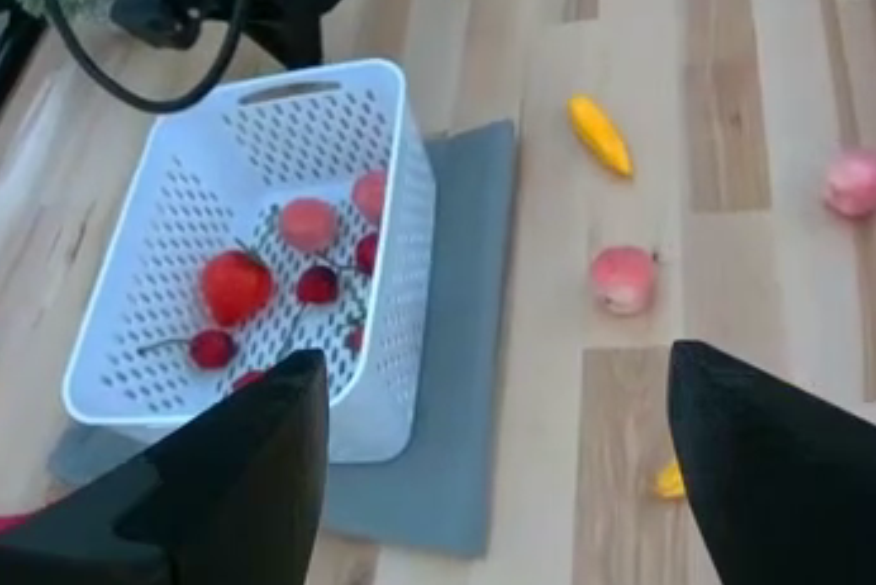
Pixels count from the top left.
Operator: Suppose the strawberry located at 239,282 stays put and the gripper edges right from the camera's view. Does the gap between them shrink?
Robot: no
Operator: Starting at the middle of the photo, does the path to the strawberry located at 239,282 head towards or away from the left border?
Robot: towards
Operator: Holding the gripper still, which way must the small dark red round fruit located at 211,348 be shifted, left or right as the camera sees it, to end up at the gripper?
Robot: right
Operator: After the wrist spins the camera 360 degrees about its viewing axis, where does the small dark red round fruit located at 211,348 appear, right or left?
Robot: left
